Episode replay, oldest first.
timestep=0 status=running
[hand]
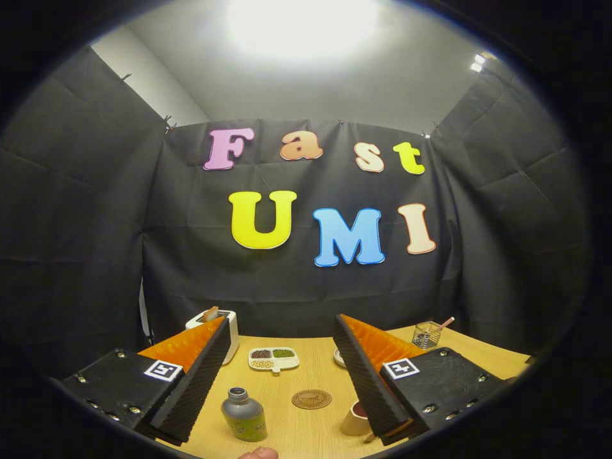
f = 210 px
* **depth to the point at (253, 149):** 0.983 m
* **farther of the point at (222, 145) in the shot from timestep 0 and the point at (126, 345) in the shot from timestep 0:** the point at (222, 145) in the shot from timestep 0
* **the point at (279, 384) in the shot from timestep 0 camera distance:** 0.384 m
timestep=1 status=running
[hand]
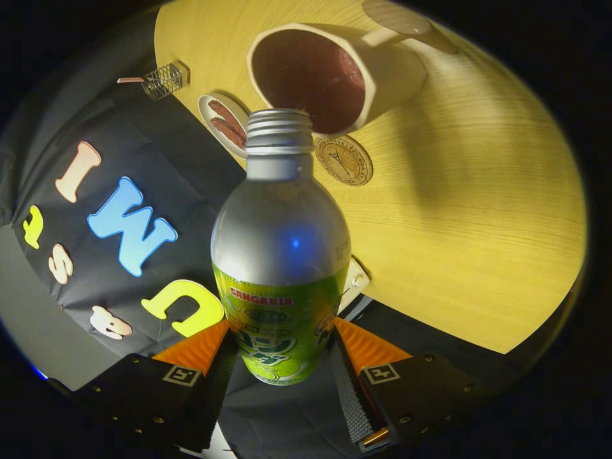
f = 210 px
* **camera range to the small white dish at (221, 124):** 0.398 m
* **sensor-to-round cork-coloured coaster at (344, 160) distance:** 0.299 m
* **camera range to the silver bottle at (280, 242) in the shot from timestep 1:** 0.073 m
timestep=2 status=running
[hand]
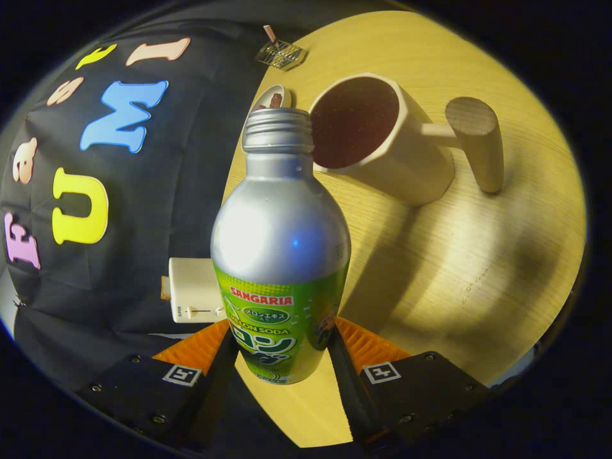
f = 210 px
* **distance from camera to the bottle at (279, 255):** 0.072 m
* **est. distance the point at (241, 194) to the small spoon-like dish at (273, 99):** 0.428 m
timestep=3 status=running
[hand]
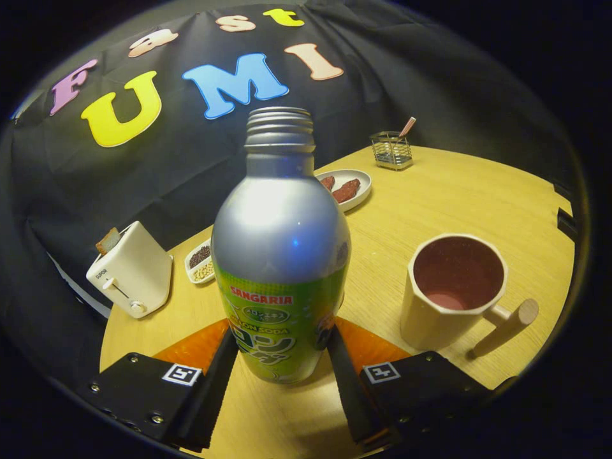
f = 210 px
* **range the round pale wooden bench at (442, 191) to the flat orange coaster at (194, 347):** 0.480 m
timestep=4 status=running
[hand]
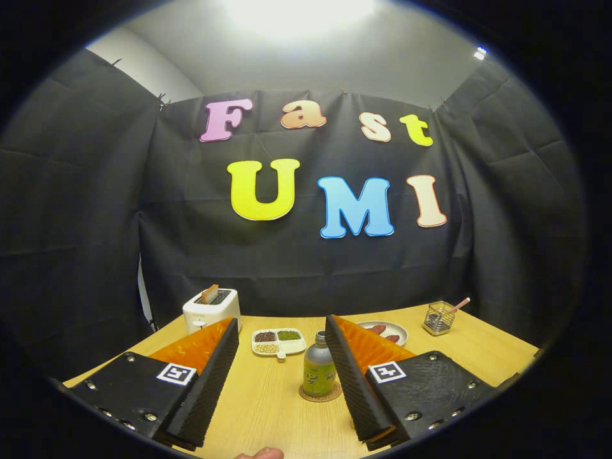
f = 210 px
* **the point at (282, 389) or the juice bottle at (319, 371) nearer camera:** the juice bottle at (319, 371)
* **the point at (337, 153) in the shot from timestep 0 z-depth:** 1.029 m
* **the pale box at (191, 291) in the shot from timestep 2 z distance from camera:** 0.352 m
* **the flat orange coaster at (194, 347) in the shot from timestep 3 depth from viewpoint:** 0.086 m
